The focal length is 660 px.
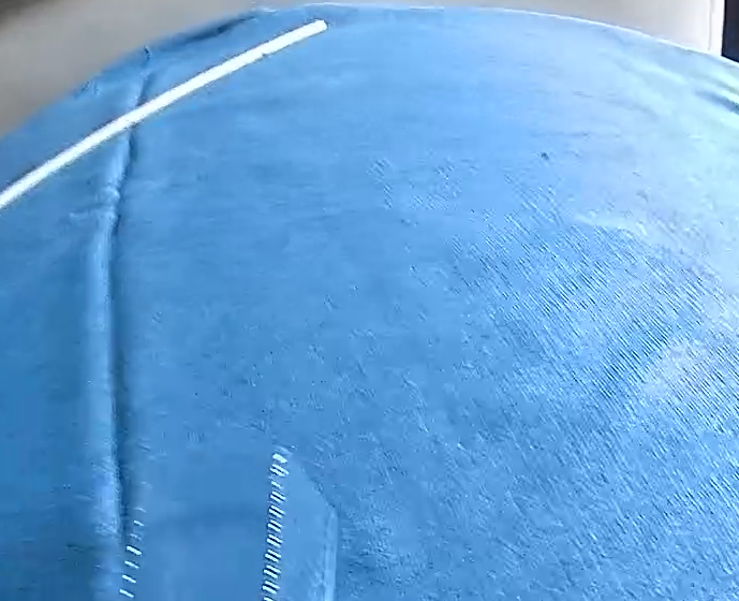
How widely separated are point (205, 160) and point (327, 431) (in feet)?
0.776

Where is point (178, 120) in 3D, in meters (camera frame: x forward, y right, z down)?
(0.459, -0.131, -0.137)

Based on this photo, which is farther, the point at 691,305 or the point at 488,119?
the point at 488,119

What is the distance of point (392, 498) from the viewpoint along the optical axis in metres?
0.196

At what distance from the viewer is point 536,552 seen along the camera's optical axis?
0.175 m

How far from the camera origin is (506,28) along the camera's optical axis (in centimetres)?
48.0

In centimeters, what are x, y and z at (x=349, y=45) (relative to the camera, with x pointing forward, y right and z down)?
(50.2, -0.8, -20.6)

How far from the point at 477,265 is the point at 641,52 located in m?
0.275

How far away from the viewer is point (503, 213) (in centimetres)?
29.7

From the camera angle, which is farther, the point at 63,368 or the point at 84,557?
the point at 63,368

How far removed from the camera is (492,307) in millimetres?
252

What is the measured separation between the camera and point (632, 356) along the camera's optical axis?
22.3 centimetres

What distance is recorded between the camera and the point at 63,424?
0.249 metres

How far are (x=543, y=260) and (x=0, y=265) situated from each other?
313 millimetres

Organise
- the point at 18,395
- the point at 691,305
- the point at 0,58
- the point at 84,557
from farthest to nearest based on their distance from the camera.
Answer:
the point at 0,58 → the point at 18,395 → the point at 691,305 → the point at 84,557

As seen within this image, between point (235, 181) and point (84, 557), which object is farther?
point (235, 181)

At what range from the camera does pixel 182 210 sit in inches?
13.97

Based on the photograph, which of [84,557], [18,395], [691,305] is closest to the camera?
[84,557]

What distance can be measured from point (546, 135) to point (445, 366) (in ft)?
0.574

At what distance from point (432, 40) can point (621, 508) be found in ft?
1.300

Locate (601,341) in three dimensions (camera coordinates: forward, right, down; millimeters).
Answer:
(230, 84, 11)

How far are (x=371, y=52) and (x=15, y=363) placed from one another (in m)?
0.340

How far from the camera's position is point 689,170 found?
0.307 meters
